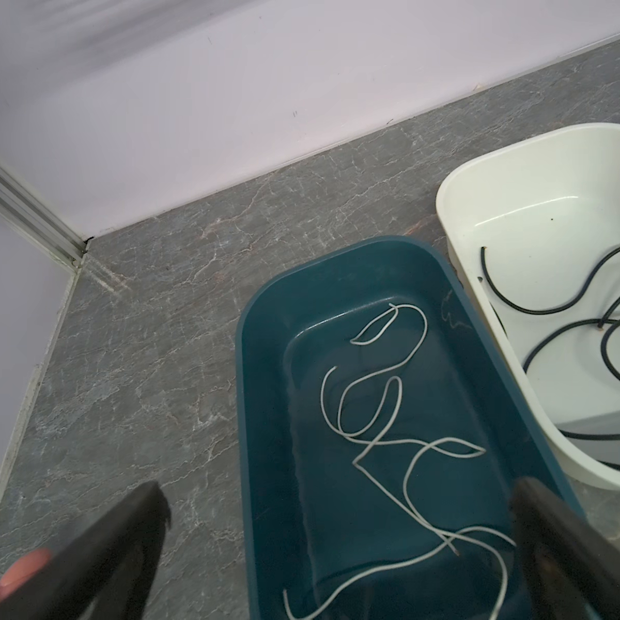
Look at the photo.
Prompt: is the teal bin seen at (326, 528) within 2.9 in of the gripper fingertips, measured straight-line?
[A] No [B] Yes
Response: [A] No

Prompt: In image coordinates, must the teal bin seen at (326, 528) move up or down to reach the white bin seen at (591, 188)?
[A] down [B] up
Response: [B] up

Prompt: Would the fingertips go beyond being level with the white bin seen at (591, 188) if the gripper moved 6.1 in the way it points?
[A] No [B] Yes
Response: [A] No

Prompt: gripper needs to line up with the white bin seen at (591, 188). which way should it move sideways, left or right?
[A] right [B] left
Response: [A] right

